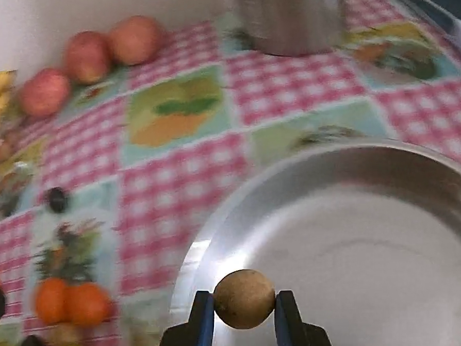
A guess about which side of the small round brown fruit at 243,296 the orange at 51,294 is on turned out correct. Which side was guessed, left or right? Left.
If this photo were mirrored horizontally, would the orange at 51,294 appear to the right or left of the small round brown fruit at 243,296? Right.
